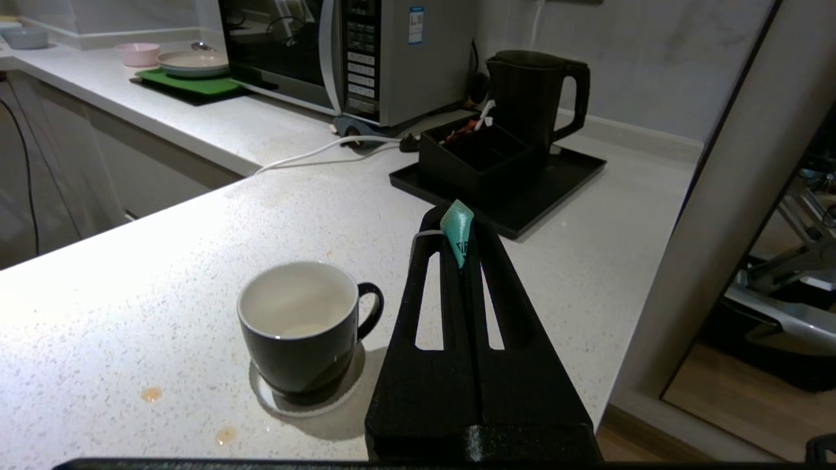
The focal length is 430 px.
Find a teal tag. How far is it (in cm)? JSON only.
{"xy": [457, 219], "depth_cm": 10.9}
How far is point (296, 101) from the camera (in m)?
0.941
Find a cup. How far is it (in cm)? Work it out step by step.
Location: (300, 297)
Edge pixels: (264, 380), (334, 265)
Apparent span = sqrt((334 - 264)^2 + (380 - 265)^2) = 135 px
Actual span ≈ 10.6 cm
Depth = focal length * actual span / apparent span = 430 * 10.6 / 135 = 33.8 cm
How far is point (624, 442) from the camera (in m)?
1.211
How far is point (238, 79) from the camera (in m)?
1.026
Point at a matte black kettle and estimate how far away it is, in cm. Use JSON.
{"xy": [530, 72], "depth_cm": 69.5}
